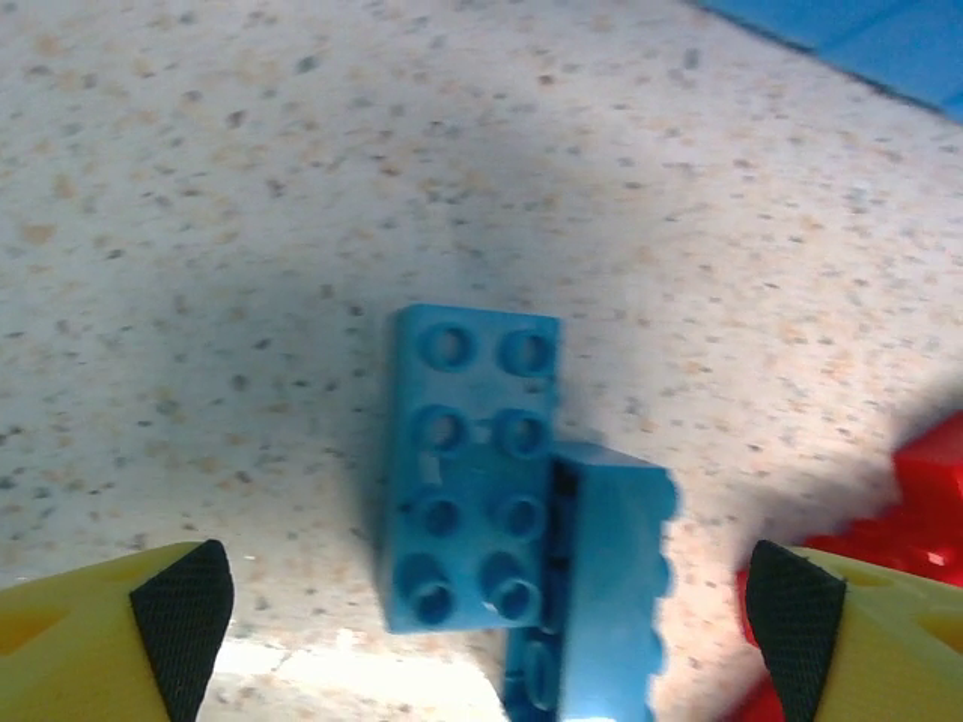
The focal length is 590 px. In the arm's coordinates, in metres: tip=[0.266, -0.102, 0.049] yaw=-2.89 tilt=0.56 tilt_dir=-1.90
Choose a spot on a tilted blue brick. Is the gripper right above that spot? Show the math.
Tilted blue brick: at (602, 579)
Going straight down, the gripper lands at: (457, 538)
Offset right in the image ≈ 0.025 m
Offset up in the image ≈ -0.007 m
Image right, in the arm's axes = (cos(yaw), sin(yaw)) = (cos(-2.89), sin(-2.89)) = (-0.969, -0.249)
Image up, in the arm's axes = (-sin(yaw), cos(yaw)) = (0.249, -0.969)
Move = offset right × image right + offset up × image up = 0.025 × (-0.969, -0.249) + (-0.007) × (0.249, -0.969) = (-0.026, 0.001) m
Target = tip + move = (0.266, -0.102) + (-0.026, 0.001) = (0.240, -0.101) m
Length of the move = √((-0.026)² + 0.001²) = 0.026 m
Lined up (within 0.02 m)? 0.026 ≥ 0.02, so no
